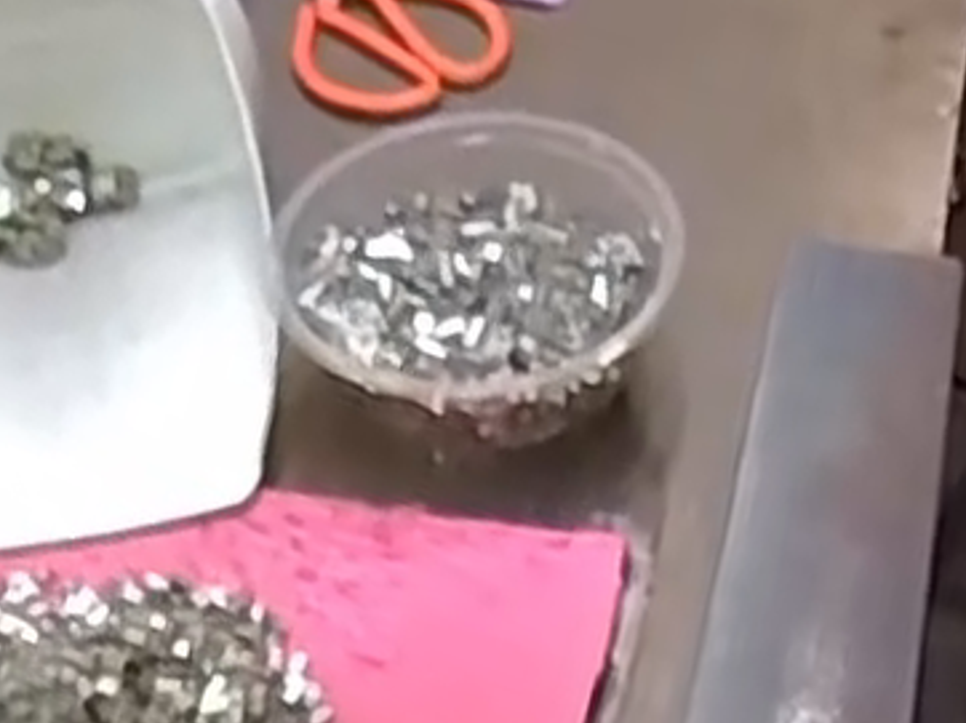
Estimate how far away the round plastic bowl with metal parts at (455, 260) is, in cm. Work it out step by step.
Endpoints: (276, 257), (683, 257)
True span ~ 11.1 cm
Apparent span = 683 - 276 = 407 px
Focal length ~ 1910 px
Distance = focal length * true span / apparent span = 1910 * 11.1 / 407 = 52.1 cm
